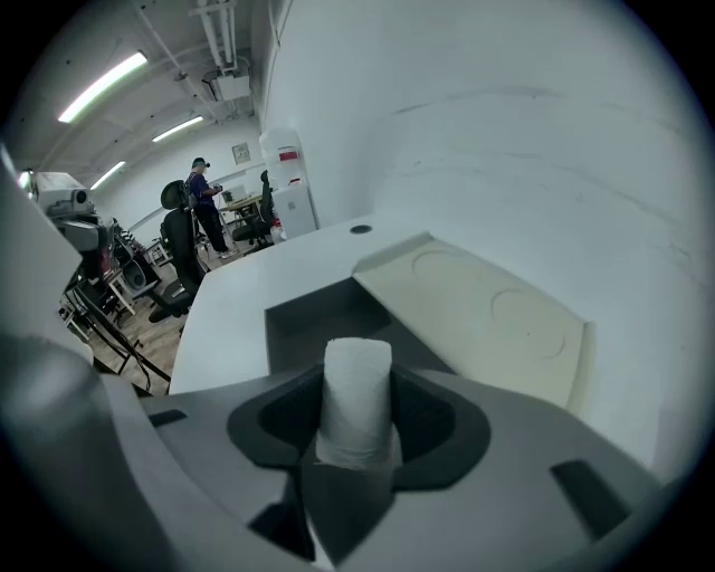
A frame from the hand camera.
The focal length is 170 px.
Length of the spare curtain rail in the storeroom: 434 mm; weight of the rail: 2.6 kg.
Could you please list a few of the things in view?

Office chairs, a person, ceiling lights, a desk

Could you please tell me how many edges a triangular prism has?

Nine edges

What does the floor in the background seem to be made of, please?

Wood or wood-look planks

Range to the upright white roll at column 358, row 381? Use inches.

3.1 inches

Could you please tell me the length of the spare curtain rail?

The spare curtain rail is 434 mm long.

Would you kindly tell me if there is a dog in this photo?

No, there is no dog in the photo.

